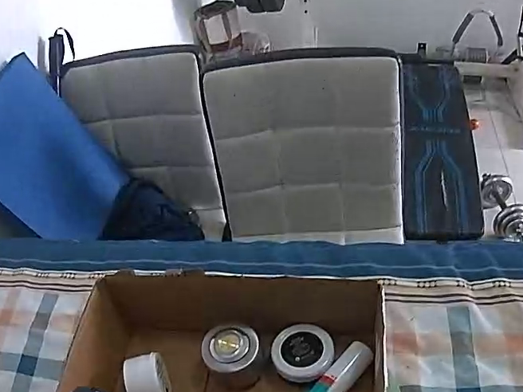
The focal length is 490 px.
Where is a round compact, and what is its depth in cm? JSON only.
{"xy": [303, 352], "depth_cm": 54.3}
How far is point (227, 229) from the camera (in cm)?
113.3
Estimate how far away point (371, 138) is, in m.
0.939
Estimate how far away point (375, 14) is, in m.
1.996
